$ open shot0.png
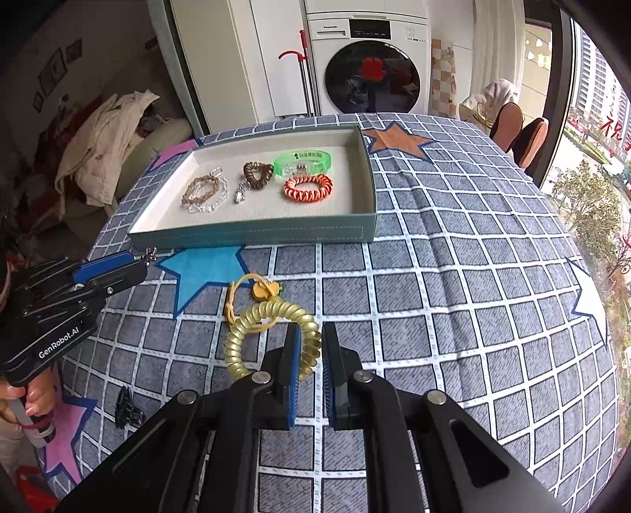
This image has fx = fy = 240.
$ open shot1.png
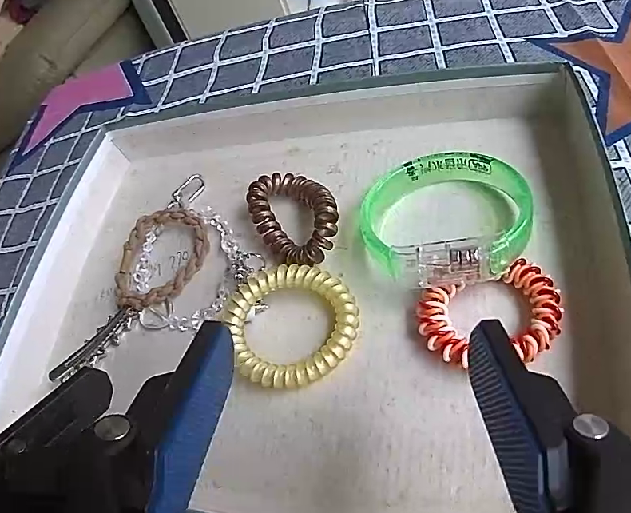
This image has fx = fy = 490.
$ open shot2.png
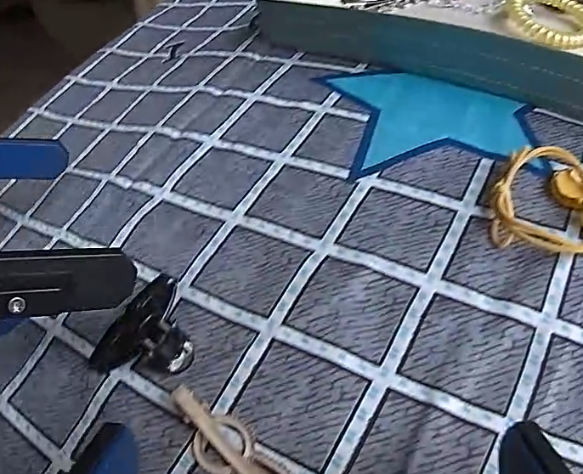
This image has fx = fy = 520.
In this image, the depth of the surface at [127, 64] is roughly 0.360 m.
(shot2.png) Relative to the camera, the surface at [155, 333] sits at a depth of 0.172 m.
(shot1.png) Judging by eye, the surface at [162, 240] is 0.268 m from the camera.
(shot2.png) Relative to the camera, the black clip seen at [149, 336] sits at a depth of 0.171 m.
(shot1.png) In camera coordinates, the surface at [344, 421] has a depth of 0.184 m.
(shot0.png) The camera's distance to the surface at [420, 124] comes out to 0.382 m.
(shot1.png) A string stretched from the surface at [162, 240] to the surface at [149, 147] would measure 0.078 m.
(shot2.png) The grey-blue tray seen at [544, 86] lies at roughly 0.220 m from the camera.
